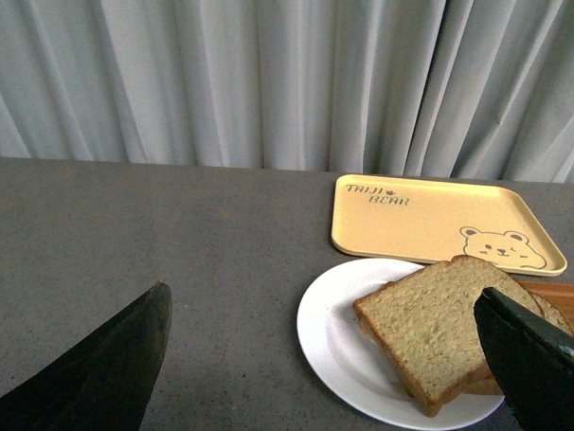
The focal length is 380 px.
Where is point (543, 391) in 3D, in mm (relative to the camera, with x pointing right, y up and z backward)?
(52, -36, -76)

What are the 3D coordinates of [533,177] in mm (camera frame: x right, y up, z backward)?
(459, 70, -698)

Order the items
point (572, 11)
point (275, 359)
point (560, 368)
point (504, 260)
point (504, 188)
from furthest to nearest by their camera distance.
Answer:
point (504, 188) → point (572, 11) → point (504, 260) → point (275, 359) → point (560, 368)

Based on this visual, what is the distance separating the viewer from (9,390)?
33.6cm

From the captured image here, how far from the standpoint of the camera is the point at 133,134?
2.310 feet

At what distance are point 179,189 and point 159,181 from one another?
0.188 ft

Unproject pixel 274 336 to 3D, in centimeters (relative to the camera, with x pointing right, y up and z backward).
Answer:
(-1.3, -12.5, -38.9)

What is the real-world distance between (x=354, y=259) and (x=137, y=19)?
1.675 feet

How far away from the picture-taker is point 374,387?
1.090 ft

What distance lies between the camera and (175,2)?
1.897 ft

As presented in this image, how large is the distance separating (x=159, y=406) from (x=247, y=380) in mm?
78

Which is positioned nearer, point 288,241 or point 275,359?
point 275,359

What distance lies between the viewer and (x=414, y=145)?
675 millimetres

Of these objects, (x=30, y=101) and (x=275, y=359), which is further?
(x=30, y=101)

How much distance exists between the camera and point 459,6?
21.02 inches

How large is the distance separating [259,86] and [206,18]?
0.446 feet

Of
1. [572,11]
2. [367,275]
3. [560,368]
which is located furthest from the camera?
[572,11]

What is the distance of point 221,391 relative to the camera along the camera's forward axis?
0.34 m

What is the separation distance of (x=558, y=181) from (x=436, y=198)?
275 mm

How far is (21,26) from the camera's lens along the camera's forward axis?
0.63m

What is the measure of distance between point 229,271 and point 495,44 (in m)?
0.51

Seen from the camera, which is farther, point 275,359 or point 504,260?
point 504,260

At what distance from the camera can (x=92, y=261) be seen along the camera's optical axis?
0.50 m
